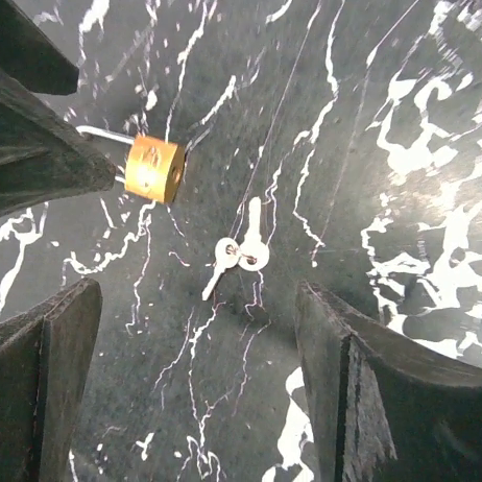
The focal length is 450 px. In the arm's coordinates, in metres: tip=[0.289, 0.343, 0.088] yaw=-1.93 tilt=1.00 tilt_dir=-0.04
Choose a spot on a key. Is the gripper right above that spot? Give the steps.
Key: pixel (252, 247)
Going straight down, the gripper lands at: (267, 280)
Offset right in the picture ≈ -0.007 m
Offset up in the picture ≈ 0.016 m
Picture right, in the arm's axes = (cos(yaw), sin(yaw)) = (cos(-1.93), sin(-1.93)) = (-0.352, -0.936)
Picture up, in the arm's axes = (-sin(yaw), cos(yaw)) = (0.936, -0.352)
Move = offset right × picture right + offset up × picture up = -0.007 × (-0.352, -0.936) + 0.016 × (0.936, -0.352) = (0.017, 0.001) m
New position = tip + move = (0.289, 0.343) + (0.017, 0.001) = (0.306, 0.344) m
Length of the move = √(0.017² + 0.001²) = 0.017 m
Lined up (within 0.02 m)? 0.017 < 0.02, so yes
